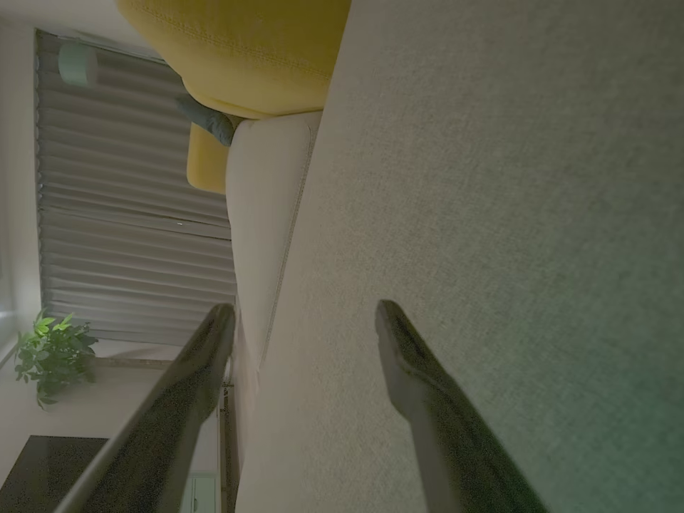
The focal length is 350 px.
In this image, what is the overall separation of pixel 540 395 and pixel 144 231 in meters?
4.051

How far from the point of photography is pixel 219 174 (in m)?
2.687

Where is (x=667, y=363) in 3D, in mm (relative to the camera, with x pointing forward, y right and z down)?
(90, 79, 26)

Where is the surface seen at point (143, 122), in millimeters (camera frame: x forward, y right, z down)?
(3254, -1898, -1288)

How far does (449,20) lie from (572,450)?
0.192 meters

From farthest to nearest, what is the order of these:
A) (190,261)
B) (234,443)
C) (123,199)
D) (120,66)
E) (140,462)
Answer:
(190,261), (123,199), (120,66), (234,443), (140,462)

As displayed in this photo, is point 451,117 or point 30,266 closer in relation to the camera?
point 451,117

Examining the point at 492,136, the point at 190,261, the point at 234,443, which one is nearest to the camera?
the point at 492,136

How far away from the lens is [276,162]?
72.7 cm

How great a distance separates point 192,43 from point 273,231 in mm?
323

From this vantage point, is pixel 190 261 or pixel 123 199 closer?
pixel 123 199

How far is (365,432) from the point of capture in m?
0.194

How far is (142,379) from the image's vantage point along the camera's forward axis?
10.982ft

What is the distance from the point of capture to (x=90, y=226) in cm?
334.6

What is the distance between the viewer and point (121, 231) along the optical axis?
3457 mm

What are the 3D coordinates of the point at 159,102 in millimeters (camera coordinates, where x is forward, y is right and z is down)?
(3252, -1725, -1463)

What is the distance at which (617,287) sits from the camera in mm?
102

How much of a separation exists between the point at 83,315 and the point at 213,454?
242.7cm

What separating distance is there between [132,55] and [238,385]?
3117 millimetres

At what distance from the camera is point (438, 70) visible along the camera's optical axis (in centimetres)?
18.8

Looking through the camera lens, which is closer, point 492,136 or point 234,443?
point 492,136

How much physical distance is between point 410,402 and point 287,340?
282mm

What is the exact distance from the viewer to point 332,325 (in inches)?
9.80
